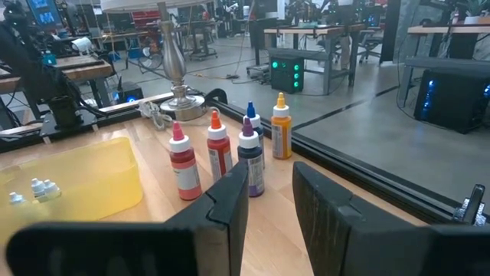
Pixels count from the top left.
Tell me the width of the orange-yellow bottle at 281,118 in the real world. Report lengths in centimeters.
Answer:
3.4
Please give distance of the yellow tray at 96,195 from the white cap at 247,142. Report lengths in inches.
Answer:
8.7
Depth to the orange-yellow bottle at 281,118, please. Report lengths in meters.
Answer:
0.427
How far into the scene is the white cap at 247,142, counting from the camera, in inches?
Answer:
13.1
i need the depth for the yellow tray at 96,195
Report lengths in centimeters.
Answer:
33.9
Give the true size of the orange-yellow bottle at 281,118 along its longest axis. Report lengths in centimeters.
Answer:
12.0
